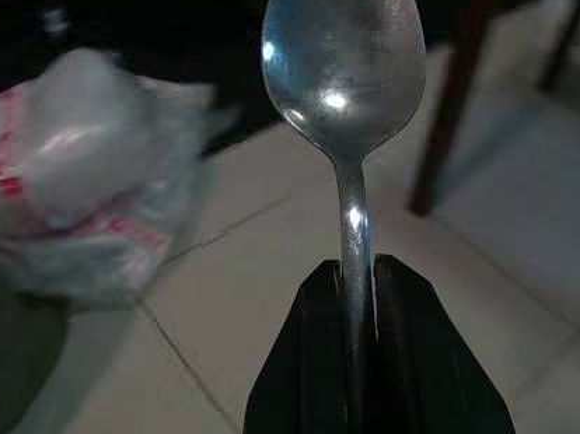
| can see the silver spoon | yes |
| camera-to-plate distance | no plate visible |
